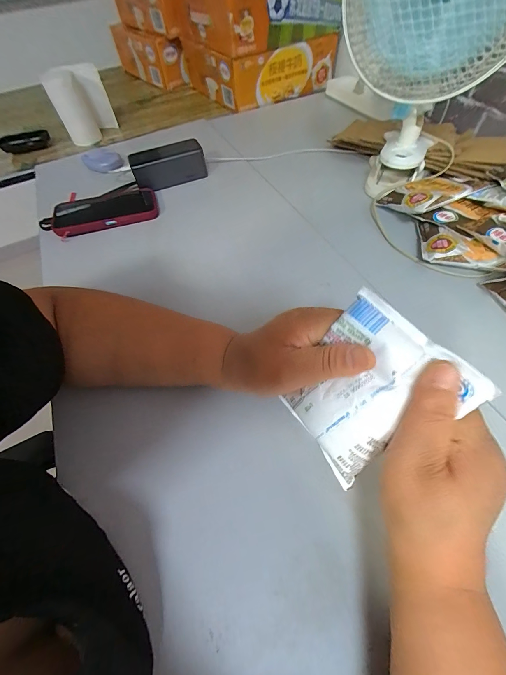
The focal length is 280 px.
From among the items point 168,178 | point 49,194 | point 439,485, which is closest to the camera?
point 439,485

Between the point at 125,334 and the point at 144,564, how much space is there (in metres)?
0.188

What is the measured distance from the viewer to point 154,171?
0.517 meters

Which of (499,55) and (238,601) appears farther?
(499,55)

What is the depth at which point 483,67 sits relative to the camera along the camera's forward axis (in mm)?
328

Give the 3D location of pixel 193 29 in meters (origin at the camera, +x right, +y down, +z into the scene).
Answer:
(-0.153, -0.801, 0.731)

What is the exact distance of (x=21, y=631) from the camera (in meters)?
0.186

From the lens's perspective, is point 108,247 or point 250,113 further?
point 250,113

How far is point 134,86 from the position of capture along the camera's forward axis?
1.012 meters

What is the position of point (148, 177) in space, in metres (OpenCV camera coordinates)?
(-0.194, -0.298, 0.524)

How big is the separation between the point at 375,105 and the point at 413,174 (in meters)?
0.355

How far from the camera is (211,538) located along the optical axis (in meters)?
0.232

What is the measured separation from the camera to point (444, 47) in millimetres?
316

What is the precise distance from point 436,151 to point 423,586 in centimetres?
58.6

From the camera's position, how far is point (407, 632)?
0.482 feet

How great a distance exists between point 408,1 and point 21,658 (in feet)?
2.109

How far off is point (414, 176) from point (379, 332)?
428 mm

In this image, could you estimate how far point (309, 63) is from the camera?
0.736 m

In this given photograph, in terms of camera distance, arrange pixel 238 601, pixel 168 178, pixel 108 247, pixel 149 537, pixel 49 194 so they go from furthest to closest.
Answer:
pixel 49 194, pixel 168 178, pixel 108 247, pixel 149 537, pixel 238 601

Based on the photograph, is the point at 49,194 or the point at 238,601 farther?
the point at 49,194

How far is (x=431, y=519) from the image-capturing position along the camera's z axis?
0.151 meters

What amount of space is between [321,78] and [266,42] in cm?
20.8

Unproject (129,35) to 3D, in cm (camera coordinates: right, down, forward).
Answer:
(-43.3, -106.3, 99.1)
